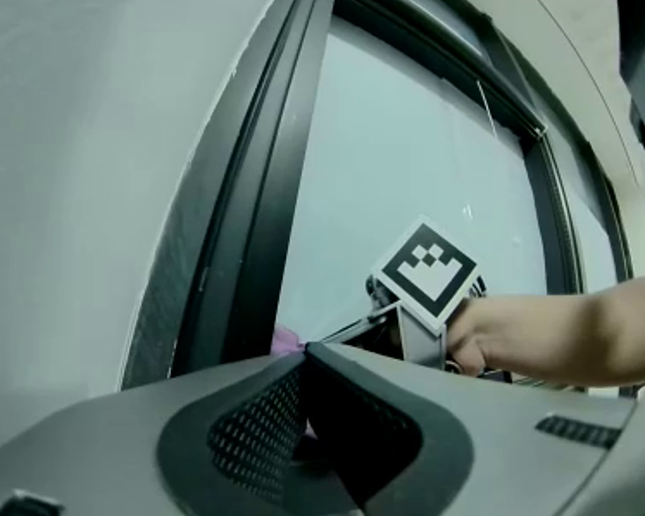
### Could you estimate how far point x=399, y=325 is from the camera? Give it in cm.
18.4

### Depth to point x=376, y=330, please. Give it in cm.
19.7

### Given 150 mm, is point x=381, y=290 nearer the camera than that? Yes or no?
no

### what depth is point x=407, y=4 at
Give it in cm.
39.9

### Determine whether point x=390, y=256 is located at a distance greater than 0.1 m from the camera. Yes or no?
yes

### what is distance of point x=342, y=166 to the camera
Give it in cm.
37.1

